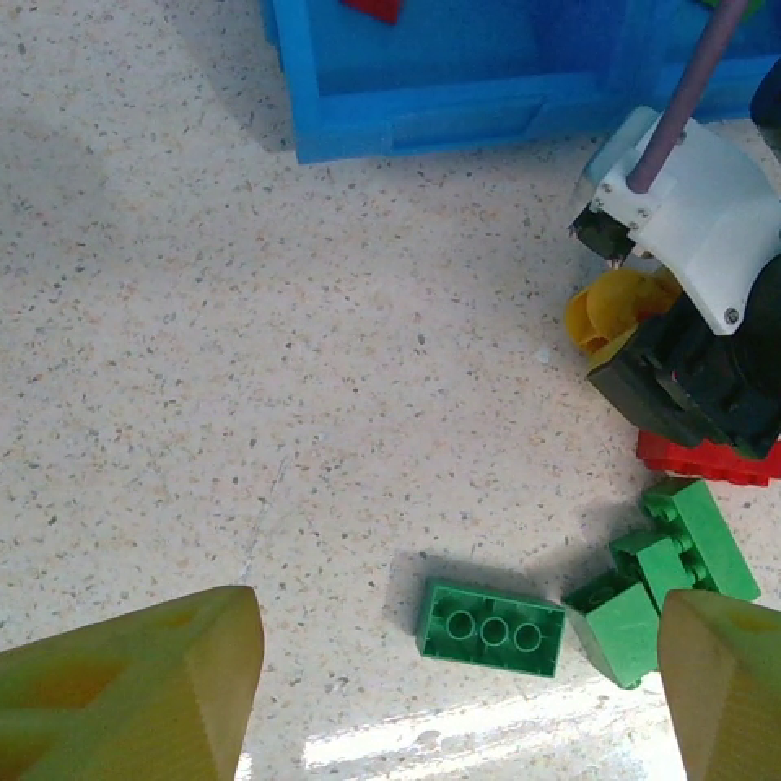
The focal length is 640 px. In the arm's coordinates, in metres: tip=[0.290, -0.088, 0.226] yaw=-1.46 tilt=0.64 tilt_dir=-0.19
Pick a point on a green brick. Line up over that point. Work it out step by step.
Green brick: pixel (472, 625)
Where the gripper would land: (364, 521)
Error right in the picture ≈ 0.048 m
Error up in the picture ≈ -0.045 m
Picture right, in the arm's axes = (cos(yaw), sin(yaw)) = (cos(-1.46), sin(-1.46)) = (0.111, -0.994)
Picture up, in the arm's axes = (-sin(yaw), cos(yaw)) = (0.994, 0.111)
Move = error right · picture right + error up · picture up = 0.048 · (0.111, -0.994) + (-0.045) · (0.994, 0.111) = (-0.039, -0.053) m
Goal = tip + move = (0.290, -0.088) + (-0.039, -0.053) = (0.251, -0.141) m
Length of the move = √((-0.039)² + (-0.053)²) = 0.066 m
Lined up to begin with (within 0.02 m)? 0.066 ≥ 0.02, so no
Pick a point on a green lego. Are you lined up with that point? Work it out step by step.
Green lego: pixel (614, 614)
Where the gripper would land: (364, 521)
Error right in the picture ≈ 0.112 m
Error up in the picture ≈ -0.041 m
Picture right, in the arm's axes = (cos(yaw), sin(yaw)) = (cos(-1.46), sin(-1.46)) = (0.111, -0.994)
Picture up, in the arm's axes = (-sin(yaw), cos(yaw)) = (0.994, 0.111)
Move = error right · picture right + error up · picture up = 0.112 · (0.111, -0.994) + (-0.041) · (0.994, 0.111) = (-0.028, -0.116) m
Goal = tip + move = (0.290, -0.088) + (-0.028, -0.116) = (0.262, -0.204) m
Length of the move = √((-0.028)² + (-0.116)²) = 0.119 m
Lined up (within 0.02 m)? 0.119 ≥ 0.02, so no
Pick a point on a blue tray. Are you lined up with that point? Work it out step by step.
Blue tray: pixel (511, 44)
Where the gripper would land: (364, 521)
Error right in the picture ≈ 0.072 m
Error up in the picture ≈ 0.252 m
Picture right, in the arm's axes = (cos(yaw), sin(yaw)) = (cos(-1.46), sin(-1.46)) = (0.111, -0.994)
Picture up, in the arm's axes = (-sin(yaw), cos(yaw)) = (0.994, 0.111)
Move = error right · picture right + error up · picture up = 0.072 · (0.111, -0.994) + 0.252 · (0.994, 0.111) = (0.258, -0.044) m
Goal = tip + move = (0.290, -0.088) + (0.258, -0.044) = (0.548, -0.132) m
Length of the move = √(0.258² + (-0.044)²) = 0.262 m
Lined up (within 0.02 m)? 0.262 ≥ 0.02, so no
